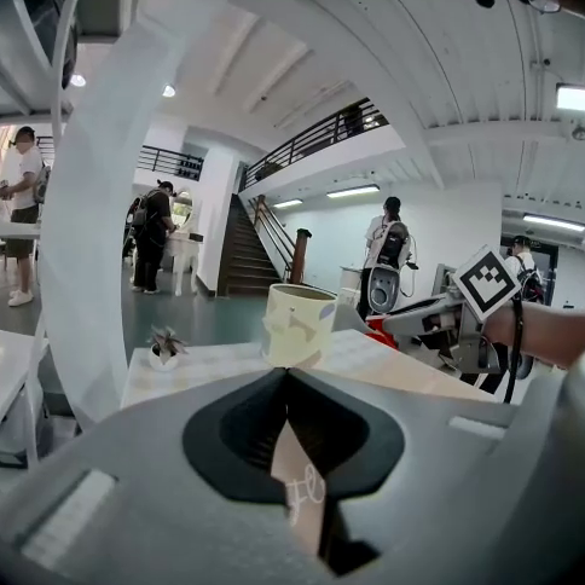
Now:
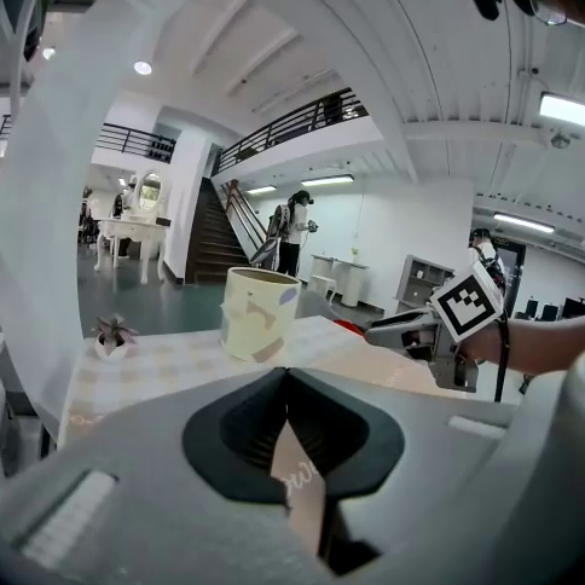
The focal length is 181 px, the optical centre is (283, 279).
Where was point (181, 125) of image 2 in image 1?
[208, 143]
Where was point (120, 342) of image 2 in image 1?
[173, 353]
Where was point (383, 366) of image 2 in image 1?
[416, 378]
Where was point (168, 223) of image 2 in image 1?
[201, 238]
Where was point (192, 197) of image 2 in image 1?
[223, 213]
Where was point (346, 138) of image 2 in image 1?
[369, 148]
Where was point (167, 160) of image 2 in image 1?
[196, 177]
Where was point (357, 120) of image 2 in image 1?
[378, 129]
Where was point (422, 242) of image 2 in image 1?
[452, 249]
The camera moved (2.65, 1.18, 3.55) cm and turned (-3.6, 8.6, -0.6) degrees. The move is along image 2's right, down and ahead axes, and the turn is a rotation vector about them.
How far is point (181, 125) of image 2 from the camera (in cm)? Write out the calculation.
Same point in image 1: (208, 143)
Lens distortion: too large to triangulate
Estimated depth ≈ 397.2 cm
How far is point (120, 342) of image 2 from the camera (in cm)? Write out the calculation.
Same point in image 1: (173, 353)
Lens distortion: too large to triangulate
Estimated depth ≈ 25.1 cm
